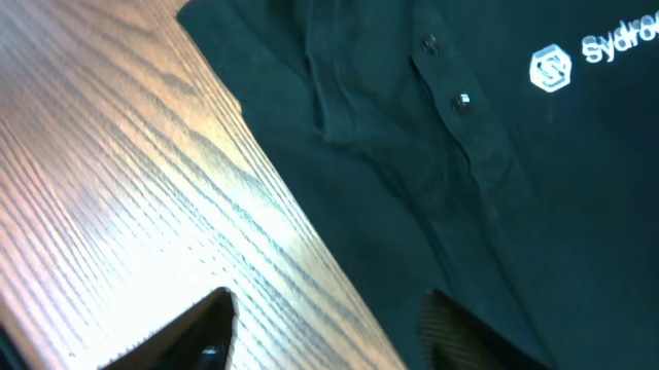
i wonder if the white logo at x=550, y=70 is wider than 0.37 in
yes
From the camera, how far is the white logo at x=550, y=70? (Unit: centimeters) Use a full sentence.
The white logo at x=550, y=70 has a depth from the camera of 19.0 cm.
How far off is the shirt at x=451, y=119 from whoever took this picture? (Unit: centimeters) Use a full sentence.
The shirt at x=451, y=119 sits 19.4 cm from the camera.
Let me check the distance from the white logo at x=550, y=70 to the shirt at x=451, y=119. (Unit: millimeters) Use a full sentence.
In the real scene, the white logo at x=550, y=70 and the shirt at x=451, y=119 are separated by 62 mm, point to point.
